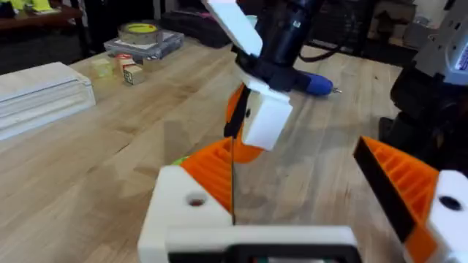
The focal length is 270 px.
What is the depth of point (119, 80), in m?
0.593
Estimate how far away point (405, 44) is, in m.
1.676
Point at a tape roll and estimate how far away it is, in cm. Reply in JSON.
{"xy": [137, 33], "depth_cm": 67.7}
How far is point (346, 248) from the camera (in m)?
0.100
